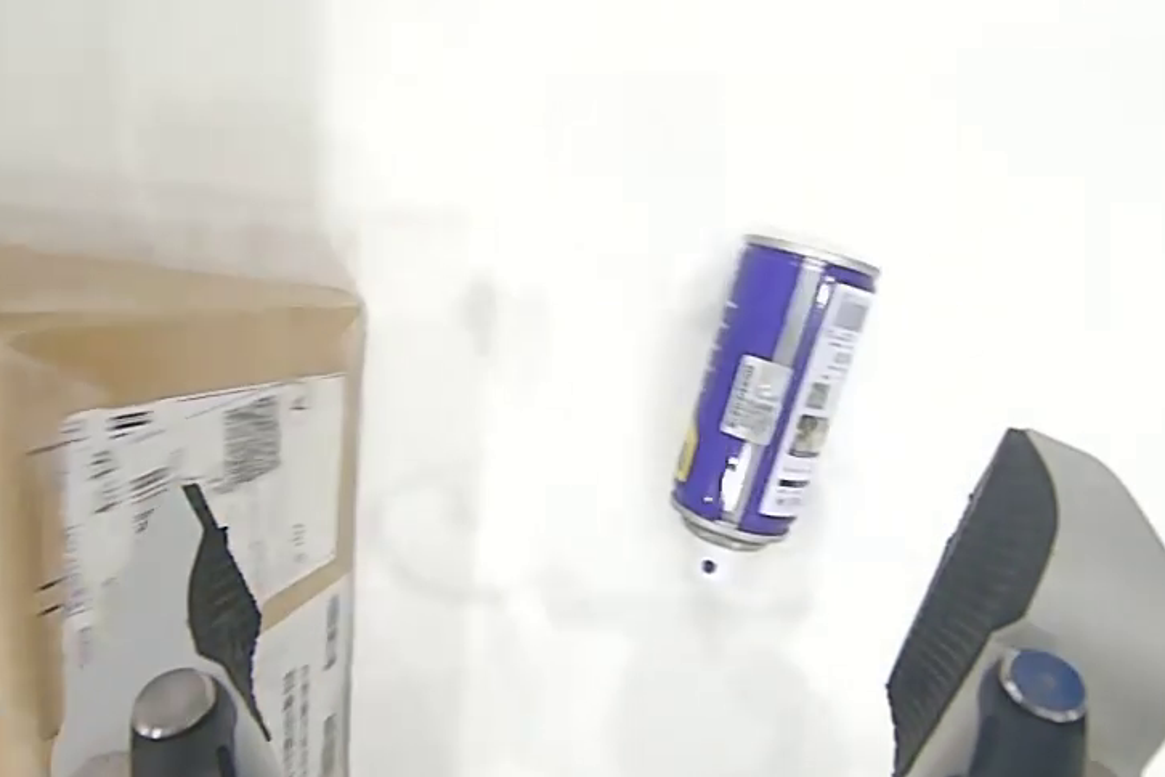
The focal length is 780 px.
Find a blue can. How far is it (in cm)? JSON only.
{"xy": [795, 317], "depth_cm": 23.5}
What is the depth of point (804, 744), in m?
0.308
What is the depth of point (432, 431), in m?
0.306
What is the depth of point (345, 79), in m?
0.284
